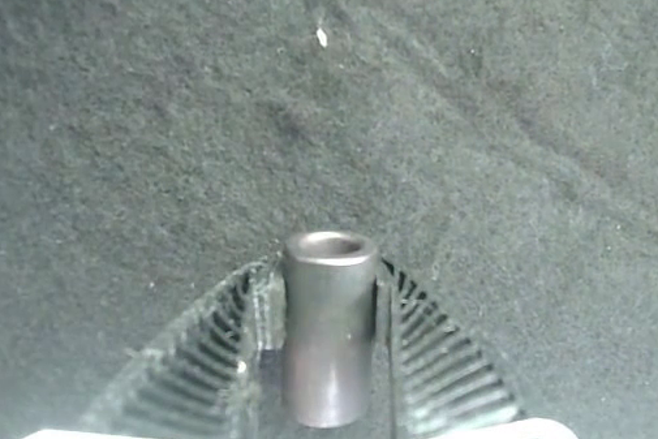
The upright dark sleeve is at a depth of 5 inches.
